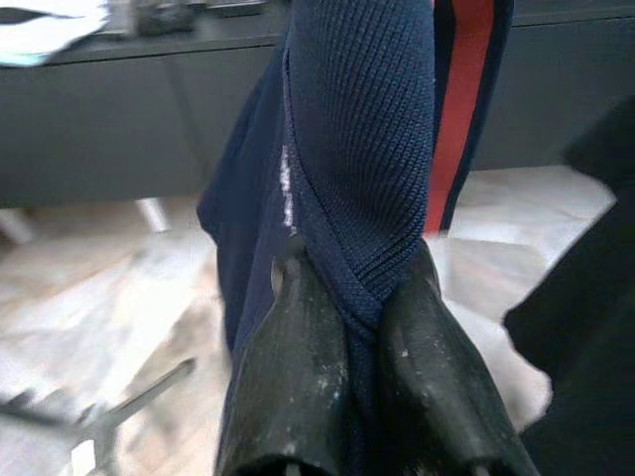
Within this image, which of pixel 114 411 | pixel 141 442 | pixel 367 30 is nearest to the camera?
pixel 367 30

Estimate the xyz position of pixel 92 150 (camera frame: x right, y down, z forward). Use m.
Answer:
(-0.465, -0.186, 0.815)

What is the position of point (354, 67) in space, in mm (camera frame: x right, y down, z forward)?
(6, -26, 60)

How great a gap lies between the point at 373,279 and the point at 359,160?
0.020 metres

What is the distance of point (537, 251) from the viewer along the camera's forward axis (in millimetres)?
994

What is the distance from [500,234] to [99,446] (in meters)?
0.965

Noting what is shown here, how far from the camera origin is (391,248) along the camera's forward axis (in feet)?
0.217

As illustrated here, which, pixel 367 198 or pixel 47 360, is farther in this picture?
pixel 47 360

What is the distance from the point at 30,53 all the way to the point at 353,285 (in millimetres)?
808

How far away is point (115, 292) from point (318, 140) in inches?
42.09

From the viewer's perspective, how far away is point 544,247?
1.002m

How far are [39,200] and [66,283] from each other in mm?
242

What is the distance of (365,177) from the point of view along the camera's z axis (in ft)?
0.211

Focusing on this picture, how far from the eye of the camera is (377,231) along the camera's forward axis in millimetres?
66

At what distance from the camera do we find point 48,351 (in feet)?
2.948

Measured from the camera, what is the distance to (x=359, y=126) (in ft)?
0.206

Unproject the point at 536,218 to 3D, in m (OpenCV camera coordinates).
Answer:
(0.590, -0.059, 1.069)

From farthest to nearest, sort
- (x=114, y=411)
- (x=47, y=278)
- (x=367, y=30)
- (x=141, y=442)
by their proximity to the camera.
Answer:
(x=47, y=278), (x=141, y=442), (x=114, y=411), (x=367, y=30)

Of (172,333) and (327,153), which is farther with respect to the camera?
(172,333)

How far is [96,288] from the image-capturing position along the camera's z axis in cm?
100.9

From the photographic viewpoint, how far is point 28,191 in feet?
2.864

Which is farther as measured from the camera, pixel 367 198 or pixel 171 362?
pixel 171 362

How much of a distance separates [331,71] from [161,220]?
3.639 feet
